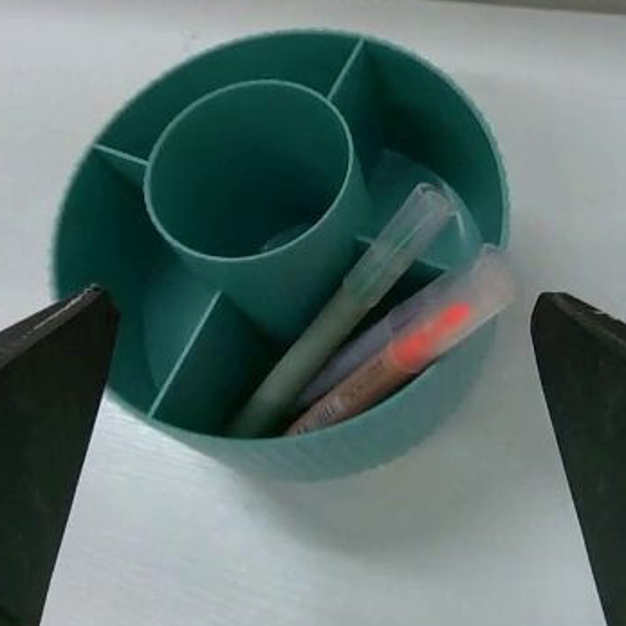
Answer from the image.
[request] Need to know: does aligning with the orange highlighter @ <466, 296> require a leftward move of the jaws?
[reply] No
